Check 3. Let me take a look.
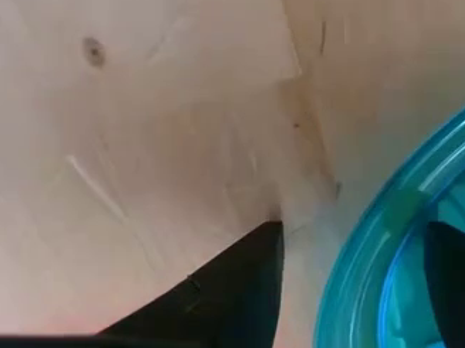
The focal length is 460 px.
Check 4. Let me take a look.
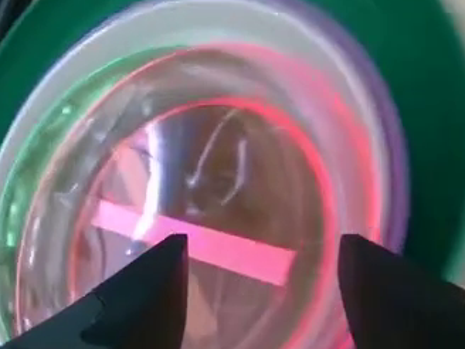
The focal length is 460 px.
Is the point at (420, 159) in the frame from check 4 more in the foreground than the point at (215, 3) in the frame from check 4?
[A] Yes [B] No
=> [A] Yes
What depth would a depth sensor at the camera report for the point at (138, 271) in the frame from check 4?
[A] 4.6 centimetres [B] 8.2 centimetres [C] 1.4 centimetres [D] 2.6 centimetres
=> [B] 8.2 centimetres
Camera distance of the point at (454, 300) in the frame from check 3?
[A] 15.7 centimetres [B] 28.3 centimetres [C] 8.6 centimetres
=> [C] 8.6 centimetres
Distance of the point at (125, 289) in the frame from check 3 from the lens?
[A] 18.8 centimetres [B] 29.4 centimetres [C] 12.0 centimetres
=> [C] 12.0 centimetres
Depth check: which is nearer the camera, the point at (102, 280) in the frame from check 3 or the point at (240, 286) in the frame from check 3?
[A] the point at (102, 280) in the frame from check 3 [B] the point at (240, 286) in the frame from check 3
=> [B] the point at (240, 286) in the frame from check 3
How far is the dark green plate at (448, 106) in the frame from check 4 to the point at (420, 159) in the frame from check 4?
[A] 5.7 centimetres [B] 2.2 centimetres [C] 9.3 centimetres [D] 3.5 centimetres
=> [B] 2.2 centimetres
